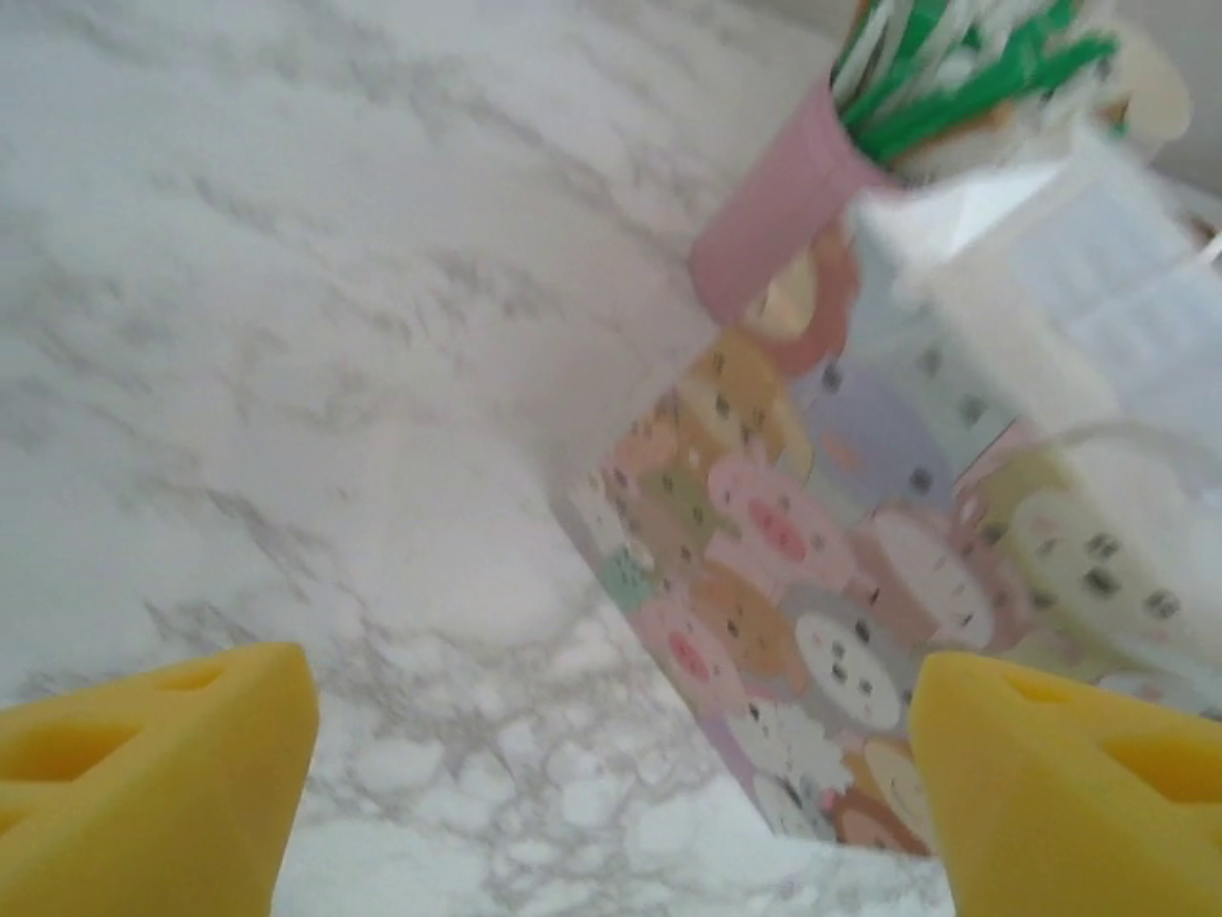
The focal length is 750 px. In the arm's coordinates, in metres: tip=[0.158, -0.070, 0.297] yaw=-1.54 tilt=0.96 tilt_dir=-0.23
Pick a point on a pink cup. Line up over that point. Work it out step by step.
Pink cup: pixel (812, 170)
Spot straight below the gripper: (399, 744)
Gap right in the picture ≈ 0.161 m
Gap up in the picture ≈ 0.276 m
Picture right, in the arm's axes = (cos(yaw), sin(yaw)) = (cos(-1.54), sin(-1.54)) = (0.031, -1.000)
Picture up, in the arm's axes = (-sin(yaw), cos(yaw)) = (1.000, 0.031)
Move = gap right · picture right + gap up · picture up = 0.161 · (0.031, -1.000) + 0.276 · (1.000, 0.031) = (0.281, -0.152) m
New position = tip + move = (0.158, -0.070) + (0.281, -0.152) = (0.439, -0.222) m
Distance to move = √(0.281² + (-0.152)²) = 0.319 m
Lined up before the move (within 0.02 m)? 0.319 ≥ 0.02, so no
